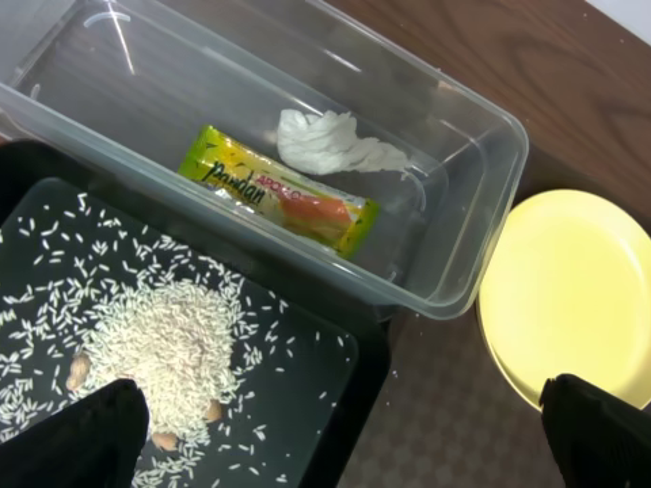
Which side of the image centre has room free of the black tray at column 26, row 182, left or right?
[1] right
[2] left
[1]
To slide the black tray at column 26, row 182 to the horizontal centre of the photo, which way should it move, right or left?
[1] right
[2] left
[1]
